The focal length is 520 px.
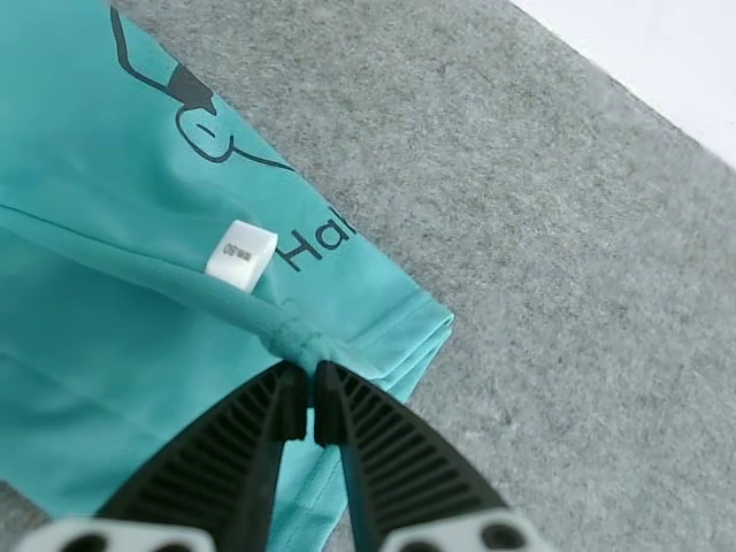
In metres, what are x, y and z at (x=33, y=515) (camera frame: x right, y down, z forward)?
(-0.111, 0.083, 0.176)

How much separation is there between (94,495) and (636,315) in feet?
0.898

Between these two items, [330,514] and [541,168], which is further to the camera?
[541,168]

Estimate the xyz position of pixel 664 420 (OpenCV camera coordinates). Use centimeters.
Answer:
(15.8, 7.9, 27.3)

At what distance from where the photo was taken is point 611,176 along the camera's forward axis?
0.327m

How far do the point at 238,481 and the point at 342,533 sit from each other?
13.2cm

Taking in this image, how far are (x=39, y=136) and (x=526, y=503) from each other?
0.820 ft

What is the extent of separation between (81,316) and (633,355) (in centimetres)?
26.5

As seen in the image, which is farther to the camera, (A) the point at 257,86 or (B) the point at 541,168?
(B) the point at 541,168

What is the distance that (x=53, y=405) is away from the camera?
0.171 metres

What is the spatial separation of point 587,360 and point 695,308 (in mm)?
91

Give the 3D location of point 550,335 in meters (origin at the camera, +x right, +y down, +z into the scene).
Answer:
(0.098, 0.034, 0.270)

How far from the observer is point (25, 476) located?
0.577 ft

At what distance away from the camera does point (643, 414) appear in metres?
0.270

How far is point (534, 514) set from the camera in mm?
232

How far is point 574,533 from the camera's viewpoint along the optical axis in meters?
0.235

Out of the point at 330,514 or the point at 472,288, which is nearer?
the point at 330,514

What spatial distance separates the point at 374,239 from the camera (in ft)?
0.849

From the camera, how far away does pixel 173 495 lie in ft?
0.275

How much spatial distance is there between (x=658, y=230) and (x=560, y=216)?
7.1 cm

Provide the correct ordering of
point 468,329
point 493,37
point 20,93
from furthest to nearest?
1. point 493,37
2. point 468,329
3. point 20,93

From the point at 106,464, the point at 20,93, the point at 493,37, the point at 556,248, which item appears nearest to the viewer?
the point at 106,464

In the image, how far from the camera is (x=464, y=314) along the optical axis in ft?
0.848
